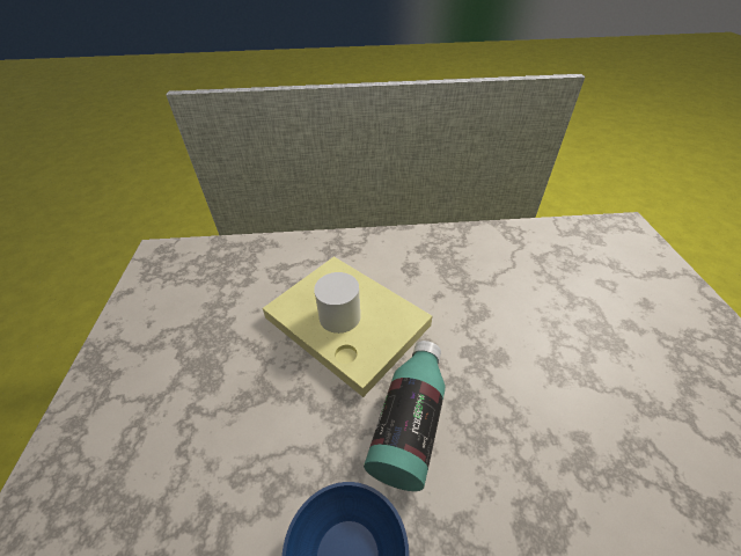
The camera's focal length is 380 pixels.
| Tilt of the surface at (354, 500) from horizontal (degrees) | 50 degrees |
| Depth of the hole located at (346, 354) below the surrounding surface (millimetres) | 8 mm |
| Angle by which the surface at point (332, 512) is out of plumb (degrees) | 43 degrees |
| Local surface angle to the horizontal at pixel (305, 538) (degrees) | 49 degrees |
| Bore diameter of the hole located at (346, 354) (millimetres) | 26 mm |
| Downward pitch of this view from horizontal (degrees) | 45 degrees |
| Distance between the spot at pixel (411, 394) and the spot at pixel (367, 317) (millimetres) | 133 mm |
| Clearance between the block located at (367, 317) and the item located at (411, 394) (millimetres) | 14 mm |
